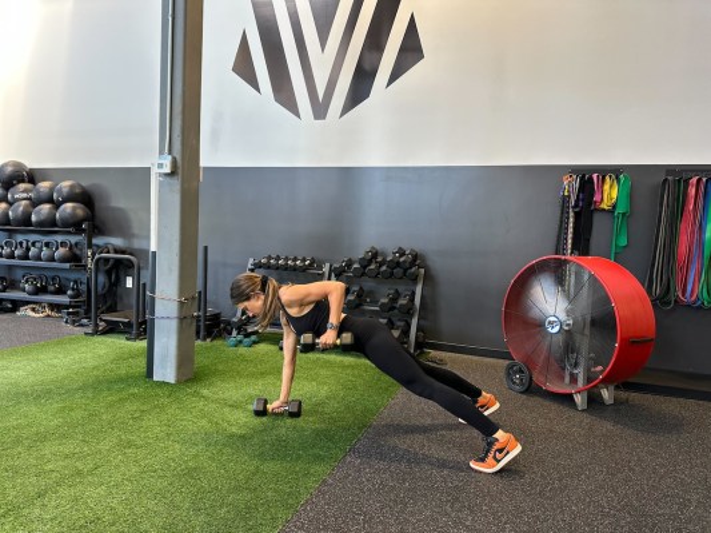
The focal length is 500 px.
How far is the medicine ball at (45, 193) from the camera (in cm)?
611.7
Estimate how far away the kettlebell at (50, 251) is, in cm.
596.1
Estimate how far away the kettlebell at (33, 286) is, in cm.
603.1
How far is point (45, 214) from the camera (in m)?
5.93
